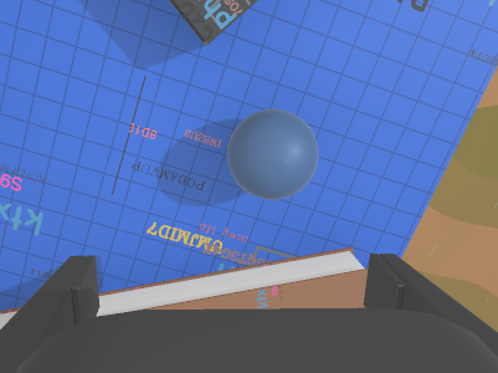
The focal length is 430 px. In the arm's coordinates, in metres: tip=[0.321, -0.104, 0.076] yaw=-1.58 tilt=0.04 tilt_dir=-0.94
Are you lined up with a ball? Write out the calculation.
Ball: at (272, 154)
Spot straight below the gripper: (213, 190)
Offset right in the image ≈ 0.021 m
Offset up in the image ≈ 0.026 m
Image right, in the arm's axes = (cos(yaw), sin(yaw)) = (cos(-1.58), sin(-1.58)) = (-0.009, -1.000)
Image up, in the arm's axes = (-sin(yaw), cos(yaw)) = (1.000, -0.009)
Move = offset right * image right + offset up * image up = 0.021 * (-0.009, -1.000) + 0.026 * (1.000, -0.009) = (0.026, -0.021) m
New position = tip + move = (0.321, -0.104) + (0.026, -0.021) = (0.347, -0.125) m
Length of the move = sqrt(0.026^2 + (-0.021)^2) = 0.033 m
Lined up (within 0.02 m)? 0.033 >= 0.02, so no
